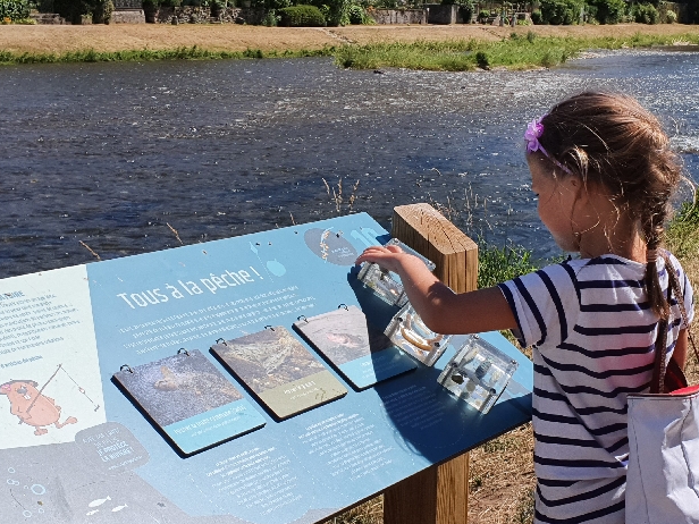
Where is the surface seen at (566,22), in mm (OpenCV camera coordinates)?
(12265, -13537, 58467)

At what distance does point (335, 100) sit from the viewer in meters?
25.5

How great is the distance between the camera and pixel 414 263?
240 cm

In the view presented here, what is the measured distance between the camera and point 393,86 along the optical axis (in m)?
28.7

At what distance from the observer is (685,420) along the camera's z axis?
2.08 m

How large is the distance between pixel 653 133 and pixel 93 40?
36.4 m

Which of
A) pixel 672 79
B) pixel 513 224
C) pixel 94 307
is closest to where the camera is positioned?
pixel 94 307

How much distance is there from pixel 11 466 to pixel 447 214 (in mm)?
10155

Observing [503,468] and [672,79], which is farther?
[672,79]

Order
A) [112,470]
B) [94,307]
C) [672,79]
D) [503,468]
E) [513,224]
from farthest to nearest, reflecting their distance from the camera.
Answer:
[672,79]
[513,224]
[503,468]
[94,307]
[112,470]

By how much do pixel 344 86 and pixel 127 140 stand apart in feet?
33.6

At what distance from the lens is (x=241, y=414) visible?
2.14m

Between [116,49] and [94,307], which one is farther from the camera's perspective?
[116,49]

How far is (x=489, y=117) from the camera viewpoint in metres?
22.3

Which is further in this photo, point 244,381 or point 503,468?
point 503,468

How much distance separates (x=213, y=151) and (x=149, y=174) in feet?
7.45

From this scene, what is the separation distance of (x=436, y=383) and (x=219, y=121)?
19.8 m

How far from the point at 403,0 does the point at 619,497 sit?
5906cm

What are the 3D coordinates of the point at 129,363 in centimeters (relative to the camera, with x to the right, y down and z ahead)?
(-46, 21, 214)

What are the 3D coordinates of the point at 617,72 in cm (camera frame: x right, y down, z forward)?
(881, -624, 3397)

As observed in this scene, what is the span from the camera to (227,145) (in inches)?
750

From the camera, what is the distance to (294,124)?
21.6m

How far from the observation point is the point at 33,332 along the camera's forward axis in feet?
6.90
